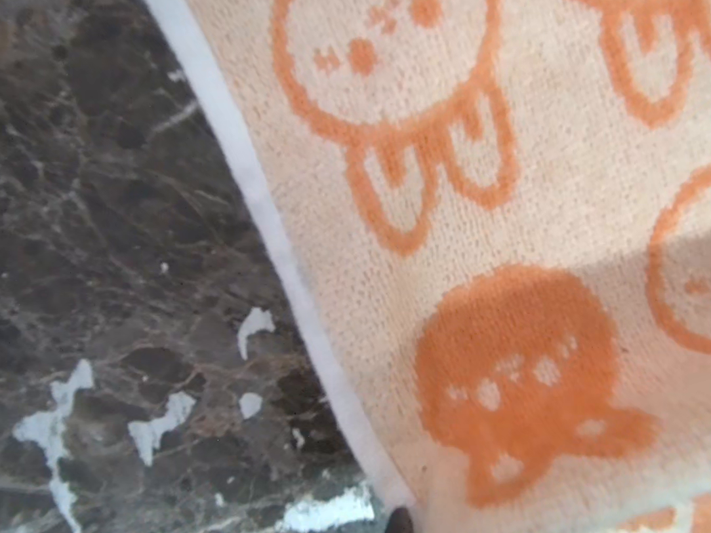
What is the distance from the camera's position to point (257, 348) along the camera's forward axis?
0.113 m

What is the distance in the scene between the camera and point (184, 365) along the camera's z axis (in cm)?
11.7

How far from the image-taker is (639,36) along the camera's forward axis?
3.25 inches

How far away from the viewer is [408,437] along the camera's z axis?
101 mm

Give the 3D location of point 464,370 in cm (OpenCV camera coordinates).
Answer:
(2.5, 2.2, 9.7)

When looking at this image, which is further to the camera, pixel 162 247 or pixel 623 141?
pixel 162 247

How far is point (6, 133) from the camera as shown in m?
0.113

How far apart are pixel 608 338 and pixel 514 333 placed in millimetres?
21

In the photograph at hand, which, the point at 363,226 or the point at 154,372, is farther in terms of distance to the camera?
the point at 154,372

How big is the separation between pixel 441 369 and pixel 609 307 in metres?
0.040

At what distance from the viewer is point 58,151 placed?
0.369ft

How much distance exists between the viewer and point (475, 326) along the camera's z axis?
0.096 metres

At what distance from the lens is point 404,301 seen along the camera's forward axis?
98 mm

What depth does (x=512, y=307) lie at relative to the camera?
0.308ft

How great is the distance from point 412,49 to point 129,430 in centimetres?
10.9

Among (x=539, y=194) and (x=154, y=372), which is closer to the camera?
(x=539, y=194)

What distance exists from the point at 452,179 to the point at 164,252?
0.069 metres

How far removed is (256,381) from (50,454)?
0.186ft

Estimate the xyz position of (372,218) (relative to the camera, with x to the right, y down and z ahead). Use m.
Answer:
(0.004, -0.009, 0.096)

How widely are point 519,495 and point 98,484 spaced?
0.108 meters

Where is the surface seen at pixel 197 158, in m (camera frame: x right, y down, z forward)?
(-0.035, -0.023, 0.109)
